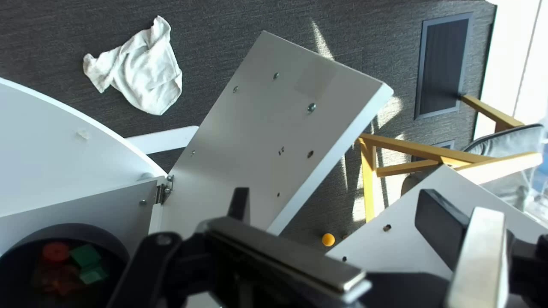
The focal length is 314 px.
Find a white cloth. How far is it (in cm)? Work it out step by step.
Position in the image: (143, 70)
Edge pixels: (124, 44), (161, 114)
Size in the image = √((161 - 124)² + (114 - 44)²) = 79 px
Physical size ≈ 27.7 cm
Distance = focal length · physical size / size in the image = 314 · 27.7 / 79 = 110.1 cm
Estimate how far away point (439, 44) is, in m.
1.400
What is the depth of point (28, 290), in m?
0.445
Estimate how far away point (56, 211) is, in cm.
43.8
